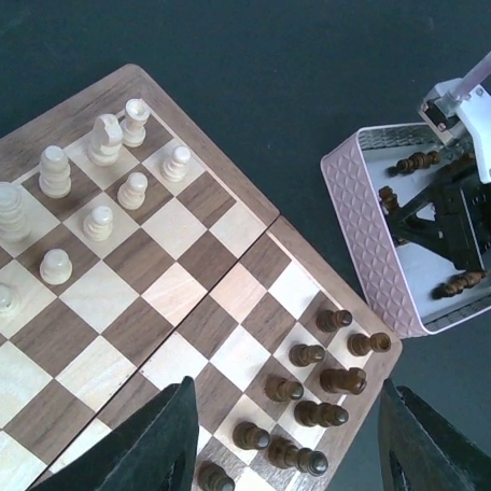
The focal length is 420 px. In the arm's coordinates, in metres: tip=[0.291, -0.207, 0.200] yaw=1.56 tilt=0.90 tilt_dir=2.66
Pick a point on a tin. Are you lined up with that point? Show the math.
Tin: pixel (365, 241)
Spot straight below the gripper: (145, 404)
Offset right in the image ≈ 0.159 m
Offset up in the image ≈ 0.125 m
Image right, in the arm's axes = (cos(yaw), sin(yaw)) = (cos(1.56), sin(1.56)) = (0.011, 1.000)
Image up, in the arm's axes = (-sin(yaw), cos(yaw)) = (-1.000, 0.011)
Move = offset right × image right + offset up × image up = 0.159 × (0.011, 1.000) + 0.125 × (-1.000, 0.011) = (-0.123, 0.160) m
New position = tip + move = (0.291, -0.207) + (-0.123, 0.160) = (0.168, -0.047) m
Distance to move = √((-0.123)² + 0.160²) = 0.202 m
Lined up (within 0.02 m)? 0.202 ≥ 0.02, so no
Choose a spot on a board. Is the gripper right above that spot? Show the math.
Board: pixel (145, 313)
Spot straight below the gripper: (145, 404)
Offset right in the image ≈ -0.006 m
Offset up in the image ≈ 0.050 m
Image right, in the arm's axes = (cos(yaw), sin(yaw)) = (cos(1.56), sin(1.56)) = (0.011, 1.000)
Image up, in the arm's axes = (-sin(yaw), cos(yaw)) = (-1.000, 0.011)
Move = offset right × image right + offset up × image up = -0.006 × (0.011, 1.000) + 0.050 × (-1.000, 0.011) = (-0.050, -0.005) m
New position = tip + move = (0.291, -0.207) + (-0.050, -0.005) = (0.241, -0.212) m
Distance to move = √((-0.050)² + (-0.005)²) = 0.050 m
Lined up (within 0.02 m)? 0.050 ≥ 0.02, so no
